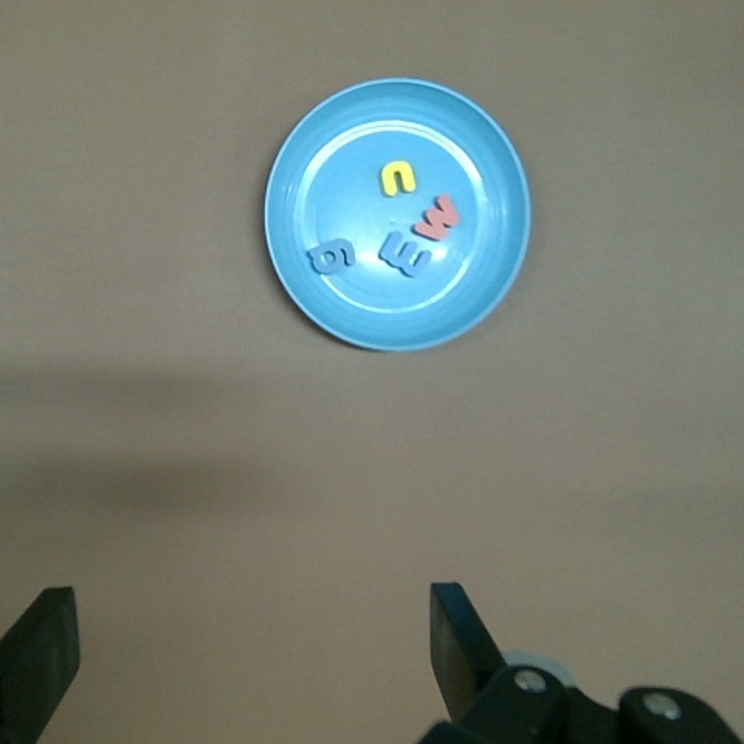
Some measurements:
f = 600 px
1. How far should you strafe to line up with the blue plate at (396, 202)?
Just about 9.1cm right.
2. For the tool to point directly at the blue plate, does it move up or down in the camera picture?
It's up.
3. Work out how far the blue plate is from the camera's viewpoint.
Its depth is about 45.9cm.
